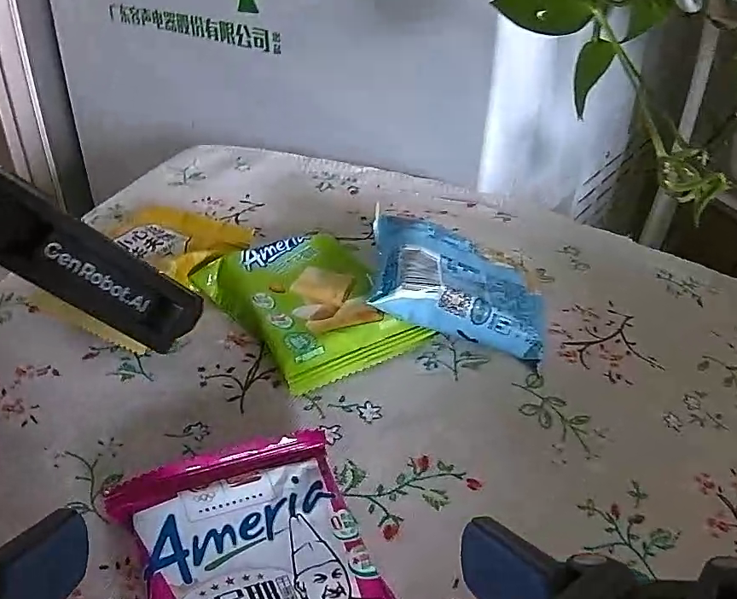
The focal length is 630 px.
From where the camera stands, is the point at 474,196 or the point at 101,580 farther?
the point at 474,196

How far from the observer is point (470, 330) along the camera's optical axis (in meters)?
0.239

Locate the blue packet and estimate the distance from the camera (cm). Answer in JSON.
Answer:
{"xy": [455, 284], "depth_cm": 24.1}

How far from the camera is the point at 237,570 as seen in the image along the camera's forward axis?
15.3cm

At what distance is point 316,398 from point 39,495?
101 mm

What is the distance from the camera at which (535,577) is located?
96 millimetres

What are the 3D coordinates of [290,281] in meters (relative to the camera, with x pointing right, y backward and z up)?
(-0.031, -0.252, 0.007)

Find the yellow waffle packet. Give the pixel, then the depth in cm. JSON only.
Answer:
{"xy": [163, 239], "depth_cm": 27.1}

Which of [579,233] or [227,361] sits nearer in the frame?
[227,361]

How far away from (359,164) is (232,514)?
0.269 metres

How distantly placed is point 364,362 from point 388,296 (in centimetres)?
2.6

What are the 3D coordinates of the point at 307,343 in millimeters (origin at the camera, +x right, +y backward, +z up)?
(-22, -225, -16)

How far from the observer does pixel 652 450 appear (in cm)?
21.5

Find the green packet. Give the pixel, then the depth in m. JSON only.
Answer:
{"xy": [319, 311], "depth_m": 0.241}

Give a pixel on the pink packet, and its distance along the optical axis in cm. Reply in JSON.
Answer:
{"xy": [277, 573], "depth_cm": 15.4}

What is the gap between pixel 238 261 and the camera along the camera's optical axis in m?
0.253

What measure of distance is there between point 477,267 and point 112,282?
5.88 inches

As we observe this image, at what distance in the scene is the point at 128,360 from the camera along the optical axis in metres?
0.228

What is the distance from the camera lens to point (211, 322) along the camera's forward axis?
9.71 inches

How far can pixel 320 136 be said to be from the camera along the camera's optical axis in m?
0.401

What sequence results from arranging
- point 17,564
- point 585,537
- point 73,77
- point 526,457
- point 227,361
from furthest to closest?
1. point 73,77
2. point 227,361
3. point 526,457
4. point 585,537
5. point 17,564
